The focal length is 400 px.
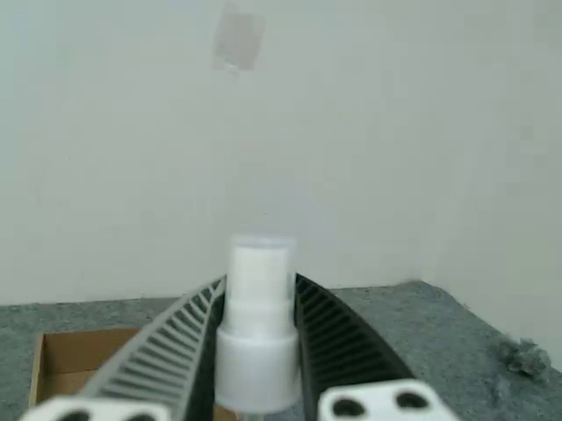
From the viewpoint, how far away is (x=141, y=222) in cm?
52.1

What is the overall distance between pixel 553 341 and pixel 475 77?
0.449 meters

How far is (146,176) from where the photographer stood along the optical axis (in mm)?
500

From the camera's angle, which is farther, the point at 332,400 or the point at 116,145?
the point at 116,145

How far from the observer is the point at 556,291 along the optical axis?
2.062ft

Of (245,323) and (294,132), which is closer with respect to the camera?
(245,323)

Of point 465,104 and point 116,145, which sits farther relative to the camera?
point 465,104

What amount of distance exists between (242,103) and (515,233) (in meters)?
0.516

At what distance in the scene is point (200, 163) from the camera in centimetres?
52.5

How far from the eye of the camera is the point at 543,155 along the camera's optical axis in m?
0.646

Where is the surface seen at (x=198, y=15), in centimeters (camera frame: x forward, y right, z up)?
(45.2, -9.3, 22.4)

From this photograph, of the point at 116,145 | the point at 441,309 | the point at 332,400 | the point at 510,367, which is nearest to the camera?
the point at 332,400

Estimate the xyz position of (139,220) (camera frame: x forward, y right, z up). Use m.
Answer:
(0.518, -0.183, -0.011)

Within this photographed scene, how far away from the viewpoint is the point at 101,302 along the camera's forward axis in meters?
0.532

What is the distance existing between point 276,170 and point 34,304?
1.173 ft

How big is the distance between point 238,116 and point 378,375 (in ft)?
1.556

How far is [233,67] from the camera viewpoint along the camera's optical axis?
1.622ft

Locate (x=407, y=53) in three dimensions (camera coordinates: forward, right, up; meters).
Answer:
(0.595, 0.192, 0.238)

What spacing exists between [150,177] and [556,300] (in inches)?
25.26

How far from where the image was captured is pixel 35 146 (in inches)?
16.98

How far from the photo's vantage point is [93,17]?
41.1cm

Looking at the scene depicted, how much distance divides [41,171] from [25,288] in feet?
0.493

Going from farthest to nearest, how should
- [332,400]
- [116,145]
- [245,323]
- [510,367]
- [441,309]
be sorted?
[441,309] > [510,367] > [116,145] > [245,323] > [332,400]
